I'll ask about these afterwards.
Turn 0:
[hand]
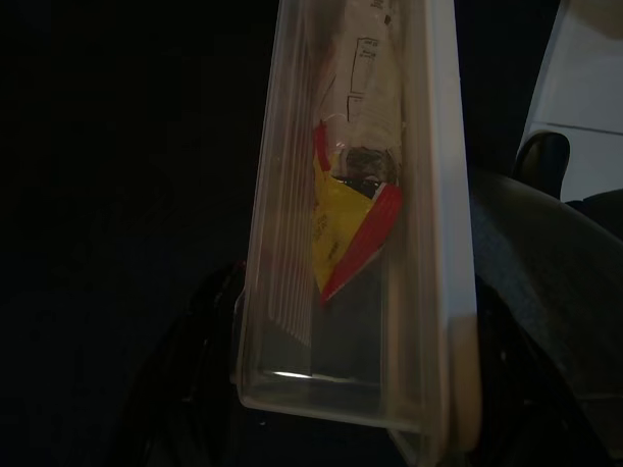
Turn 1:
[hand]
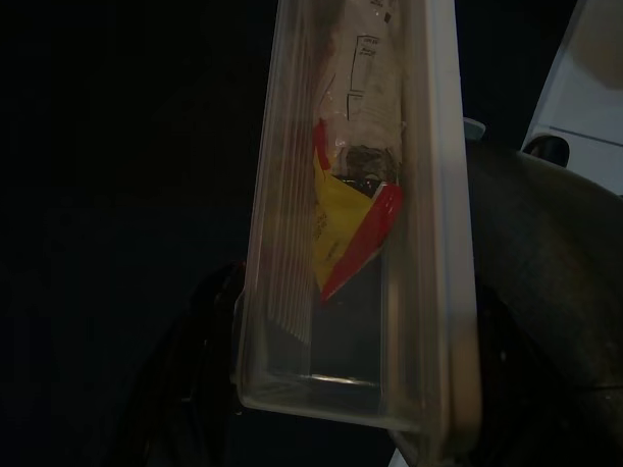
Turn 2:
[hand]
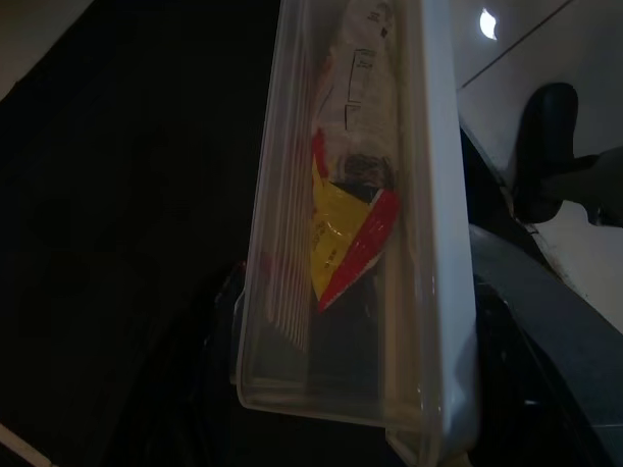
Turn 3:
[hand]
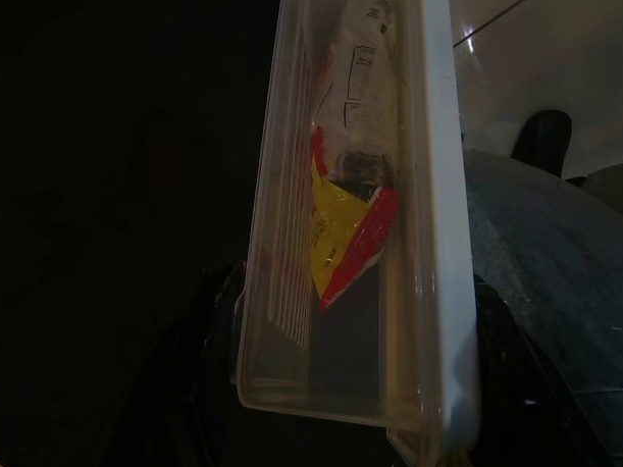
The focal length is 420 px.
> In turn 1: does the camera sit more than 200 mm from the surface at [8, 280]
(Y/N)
Y
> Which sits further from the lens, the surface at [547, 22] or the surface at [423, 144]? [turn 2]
the surface at [547, 22]
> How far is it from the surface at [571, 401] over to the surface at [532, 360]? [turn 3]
around 8 mm
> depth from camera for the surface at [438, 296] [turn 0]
around 89 mm
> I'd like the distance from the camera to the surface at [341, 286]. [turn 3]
around 124 mm
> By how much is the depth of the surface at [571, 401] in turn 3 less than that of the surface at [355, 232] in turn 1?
58 mm
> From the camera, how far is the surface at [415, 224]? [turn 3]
around 99 mm
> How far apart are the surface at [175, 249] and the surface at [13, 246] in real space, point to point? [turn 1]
around 148 mm
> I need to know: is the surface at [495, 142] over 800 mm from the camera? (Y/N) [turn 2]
N
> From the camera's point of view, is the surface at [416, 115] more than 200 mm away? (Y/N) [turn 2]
N
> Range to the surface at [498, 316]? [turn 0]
around 85 mm
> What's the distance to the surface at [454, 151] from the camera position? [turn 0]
around 104 mm
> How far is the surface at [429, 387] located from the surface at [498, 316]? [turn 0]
around 21 mm
